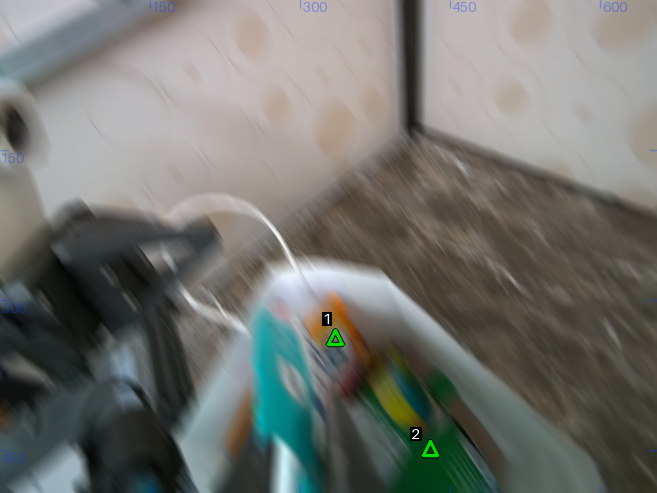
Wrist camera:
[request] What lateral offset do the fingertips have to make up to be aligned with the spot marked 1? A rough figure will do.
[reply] Probably 32 millimeters right.
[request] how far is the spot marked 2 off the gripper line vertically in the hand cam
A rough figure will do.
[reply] Move 131 millimeters down.
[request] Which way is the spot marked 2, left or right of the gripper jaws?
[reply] Right, as far as I can tell.
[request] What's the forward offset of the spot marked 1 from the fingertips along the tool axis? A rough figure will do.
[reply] 109 millimeters forward.
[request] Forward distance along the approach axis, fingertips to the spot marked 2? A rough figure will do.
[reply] 56 millimeters more.
